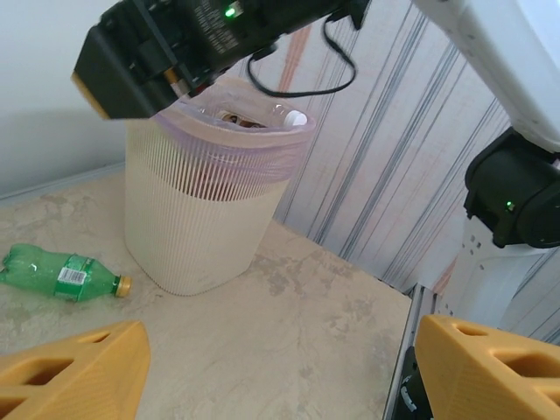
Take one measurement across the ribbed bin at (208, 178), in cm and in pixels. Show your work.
Real size ≈ 23.4 cm
Edge pixels: (126, 195), (276, 206)
Size in the image = √((276 - 126)² + (206 - 195)²) = 150 px
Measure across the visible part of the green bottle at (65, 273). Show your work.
Real size ≈ 5.9 cm
Edge pixels: (61, 298), (70, 254)
Size in the image = √((70 - 61)² + (298 - 254)²) = 45 px
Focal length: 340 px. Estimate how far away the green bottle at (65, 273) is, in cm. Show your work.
Depth = focal length × real size / size in the image = 340 × 5.9 / 45 = 44.6 cm
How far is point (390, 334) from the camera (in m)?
0.63
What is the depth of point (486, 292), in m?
0.36
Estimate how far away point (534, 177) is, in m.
0.29
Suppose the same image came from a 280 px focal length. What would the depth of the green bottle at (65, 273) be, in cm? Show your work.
Depth = focal length × real size / size in the image = 280 × 5.9 / 45 = 36.7 cm
